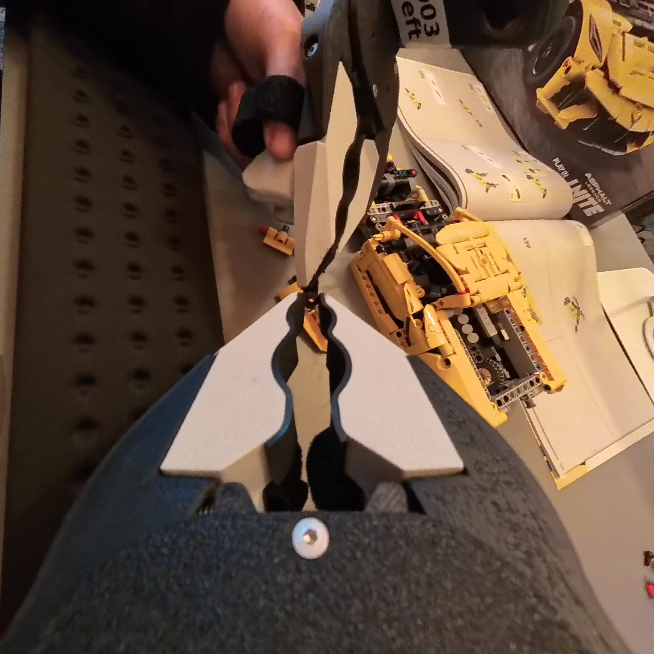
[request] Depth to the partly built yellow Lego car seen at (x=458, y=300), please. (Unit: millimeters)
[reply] about 210 mm
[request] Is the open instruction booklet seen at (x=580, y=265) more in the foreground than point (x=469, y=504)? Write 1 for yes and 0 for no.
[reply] 0
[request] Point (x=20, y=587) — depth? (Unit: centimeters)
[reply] about 11.4 cm
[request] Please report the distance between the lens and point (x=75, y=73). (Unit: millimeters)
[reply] about 198 mm
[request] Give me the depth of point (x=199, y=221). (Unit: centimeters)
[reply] about 20.9 cm
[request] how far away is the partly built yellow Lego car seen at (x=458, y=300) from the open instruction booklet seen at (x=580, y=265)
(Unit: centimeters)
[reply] about 25.8 cm
